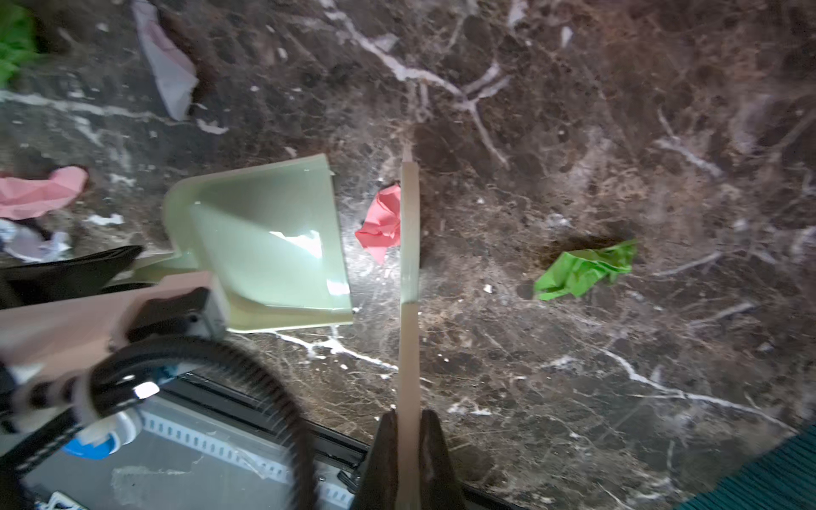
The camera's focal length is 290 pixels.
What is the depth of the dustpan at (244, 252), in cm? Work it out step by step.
Physical size ≈ 15.0 cm
Opposite edges: (134, 270), (340, 238)
Size in pixels = √((340 - 134)² + (270 - 238)²) = 208 px
Depth = focal length × physical size / size in pixels = 290 × 15.0 / 208 = 20.9 cm
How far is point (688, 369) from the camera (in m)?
0.243
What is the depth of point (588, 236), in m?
0.206
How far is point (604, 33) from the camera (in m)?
0.159
